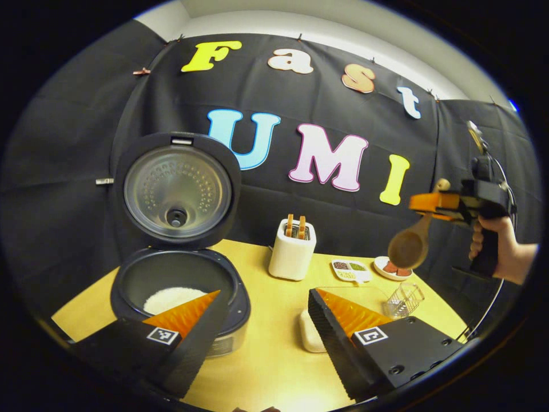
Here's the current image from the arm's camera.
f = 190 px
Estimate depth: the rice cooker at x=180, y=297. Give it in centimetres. 30.8
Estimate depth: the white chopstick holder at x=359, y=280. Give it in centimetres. 56.8
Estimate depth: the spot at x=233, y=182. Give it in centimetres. 31.9
